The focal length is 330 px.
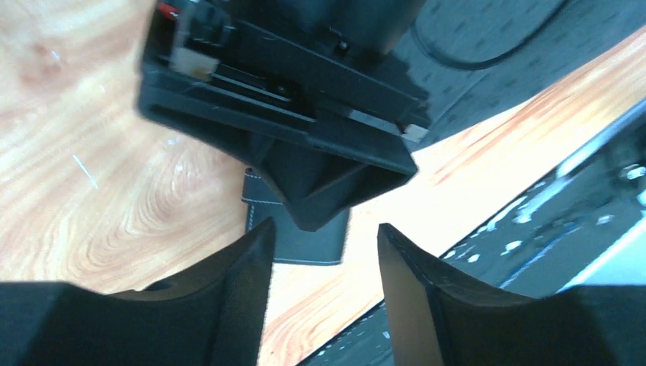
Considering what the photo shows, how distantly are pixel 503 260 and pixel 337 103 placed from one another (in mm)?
274

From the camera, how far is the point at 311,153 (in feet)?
0.445

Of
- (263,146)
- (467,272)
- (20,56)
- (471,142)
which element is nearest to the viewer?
(263,146)

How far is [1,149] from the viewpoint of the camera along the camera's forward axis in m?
0.192

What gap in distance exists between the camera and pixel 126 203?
21.5cm

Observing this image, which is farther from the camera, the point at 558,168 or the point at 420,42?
the point at 558,168

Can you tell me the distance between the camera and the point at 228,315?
0.275 ft

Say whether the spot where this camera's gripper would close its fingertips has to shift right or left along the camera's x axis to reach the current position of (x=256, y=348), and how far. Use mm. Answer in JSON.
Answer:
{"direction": "left", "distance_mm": 25}

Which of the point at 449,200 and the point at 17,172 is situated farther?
the point at 449,200

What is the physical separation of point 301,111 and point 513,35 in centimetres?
21.2

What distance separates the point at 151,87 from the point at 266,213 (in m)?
0.146

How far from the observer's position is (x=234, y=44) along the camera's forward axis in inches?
3.31

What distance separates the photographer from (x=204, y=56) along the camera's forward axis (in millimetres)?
81

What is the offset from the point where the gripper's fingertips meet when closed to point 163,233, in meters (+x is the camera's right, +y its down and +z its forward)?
(-0.113, 0.014, 0.076)

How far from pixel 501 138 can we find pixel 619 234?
188mm

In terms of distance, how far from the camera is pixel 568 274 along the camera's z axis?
0.332 meters

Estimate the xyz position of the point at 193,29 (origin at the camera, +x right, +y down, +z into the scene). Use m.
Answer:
(-0.033, -0.038, 0.079)

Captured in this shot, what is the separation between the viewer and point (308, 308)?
0.265 metres

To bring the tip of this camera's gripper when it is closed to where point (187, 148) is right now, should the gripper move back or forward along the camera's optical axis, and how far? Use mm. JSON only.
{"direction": "forward", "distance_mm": 69}

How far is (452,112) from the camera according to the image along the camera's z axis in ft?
0.829

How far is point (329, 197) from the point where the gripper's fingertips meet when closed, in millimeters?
17

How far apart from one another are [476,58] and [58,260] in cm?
31.9

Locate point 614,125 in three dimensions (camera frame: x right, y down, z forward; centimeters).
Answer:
(27.8, -5.9, 31.6)

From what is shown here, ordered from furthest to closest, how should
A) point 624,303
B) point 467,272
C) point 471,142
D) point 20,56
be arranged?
point 467,272 → point 471,142 → point 20,56 → point 624,303

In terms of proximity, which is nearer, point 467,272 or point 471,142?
point 471,142

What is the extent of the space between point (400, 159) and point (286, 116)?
0.051 metres

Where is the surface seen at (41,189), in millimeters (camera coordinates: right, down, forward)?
(-178, 2, 201)
